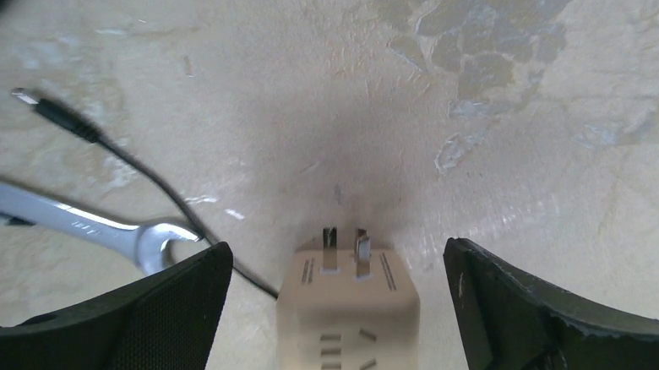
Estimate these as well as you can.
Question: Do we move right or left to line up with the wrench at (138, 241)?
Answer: Left!

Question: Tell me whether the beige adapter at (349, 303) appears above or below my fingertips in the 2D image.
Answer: Below

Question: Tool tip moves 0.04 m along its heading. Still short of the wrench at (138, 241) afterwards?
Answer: nope

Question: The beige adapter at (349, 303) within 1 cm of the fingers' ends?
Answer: nope

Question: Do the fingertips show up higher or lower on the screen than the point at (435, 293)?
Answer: Higher

